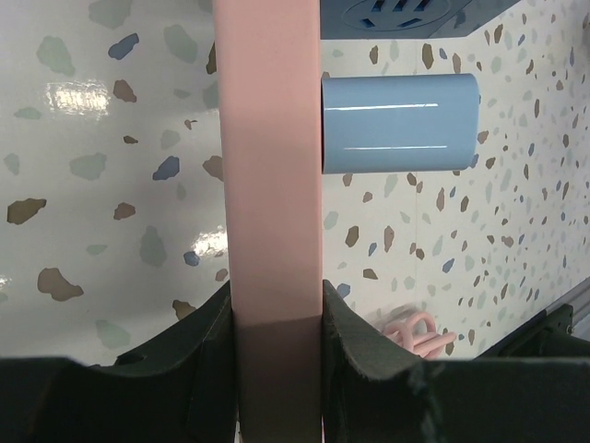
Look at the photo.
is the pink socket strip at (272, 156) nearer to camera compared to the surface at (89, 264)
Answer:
Yep.
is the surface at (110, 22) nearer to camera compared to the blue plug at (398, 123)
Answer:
Nope.
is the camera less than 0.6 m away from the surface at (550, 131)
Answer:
Yep.
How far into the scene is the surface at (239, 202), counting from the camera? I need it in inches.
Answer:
Around 3.6 in.
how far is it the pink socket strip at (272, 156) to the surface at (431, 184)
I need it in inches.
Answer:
Around 9.8 in.
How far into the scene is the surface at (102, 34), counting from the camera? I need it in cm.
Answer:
Around 15.7 cm.
